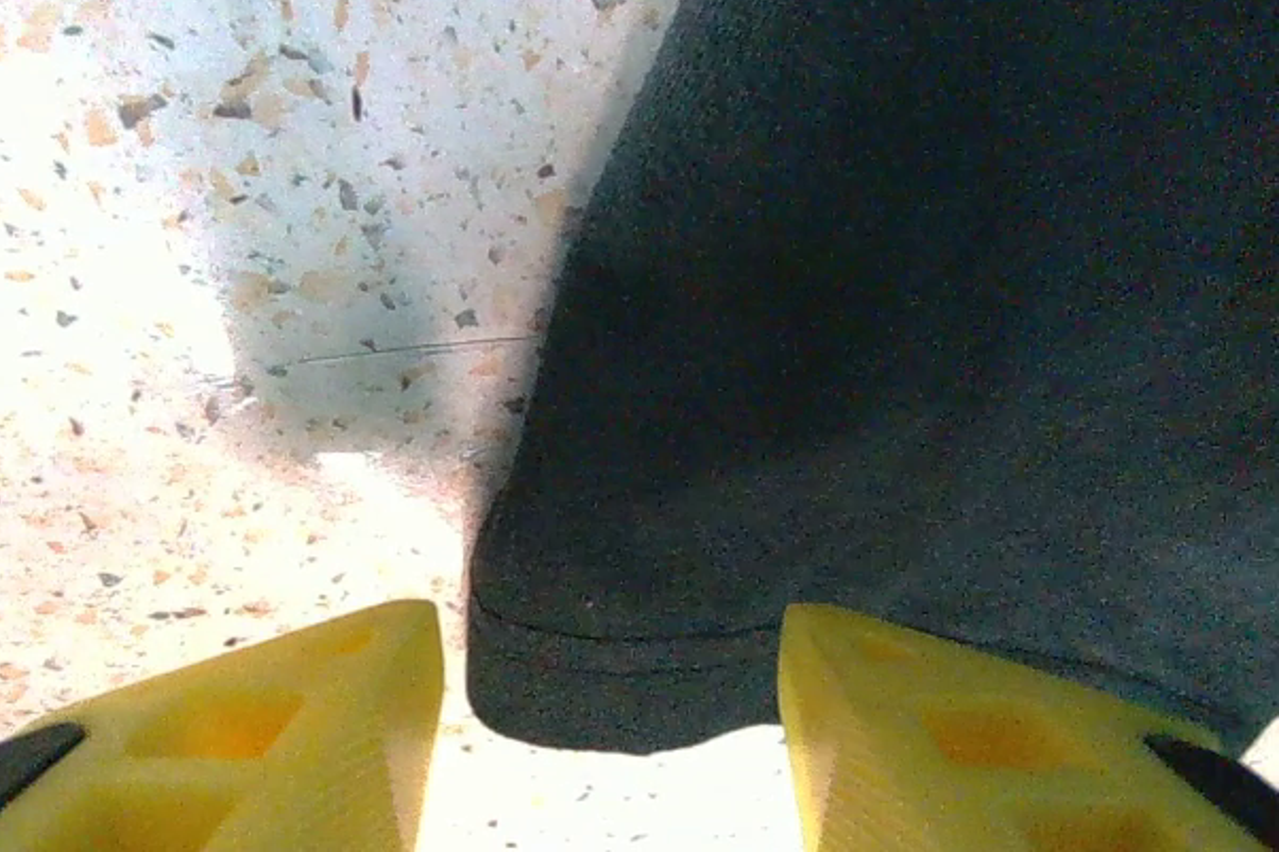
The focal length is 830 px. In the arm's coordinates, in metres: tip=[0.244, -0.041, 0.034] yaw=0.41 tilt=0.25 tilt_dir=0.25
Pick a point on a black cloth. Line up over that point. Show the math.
Black cloth: pixel (912, 351)
Going straight down, the gripper lands at: (567, 506)
Offset right in the picture ≈ 0.046 m
Offset up in the picture ≈ 0.020 m
Picture right, in the arm's axes = (cos(yaw), sin(yaw)) = (cos(0.41), sin(0.41)) = (0.917, 0.399)
Picture up, in the arm's axes = (-sin(yaw), cos(yaw)) = (-0.399, 0.917)
Move = offset right * picture right + offset up * picture up = 0.046 * (0.917, 0.399) + 0.020 * (-0.399, 0.917) = (0.034, 0.037) m
Goal = tip + move = (0.244, -0.041) + (0.034, 0.037) = (0.278, -0.004) m
Length of the move = sqrt(0.034^2 + 0.037^2) = 0.050 m
Lined up before moving (within 0.02 m)? 0.050 >= 0.02, so no
